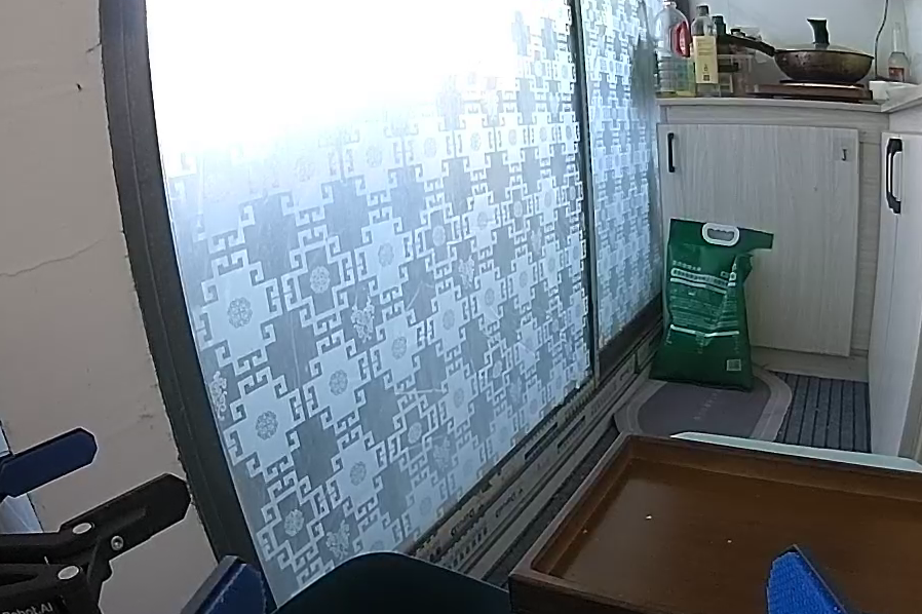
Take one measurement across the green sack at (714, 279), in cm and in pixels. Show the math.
Actual size ≈ 41.6 cm
Edge pixels: (702, 383), (722, 224)
Apparent size = sqrt((722 - 702)^2 + (383 - 224)^2) = 160 px
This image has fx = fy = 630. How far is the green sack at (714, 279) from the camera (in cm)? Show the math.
Distance = focal length * actual size / apparent size = 630 * 41.6 / 160 = 163.8 cm
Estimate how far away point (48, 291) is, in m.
0.343
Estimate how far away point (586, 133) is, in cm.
118.4
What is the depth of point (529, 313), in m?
1.069
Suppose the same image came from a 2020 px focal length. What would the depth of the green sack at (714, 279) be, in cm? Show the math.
Distance = focal length * actual size / apparent size = 2020 * 41.6 / 160 = 525.2 cm
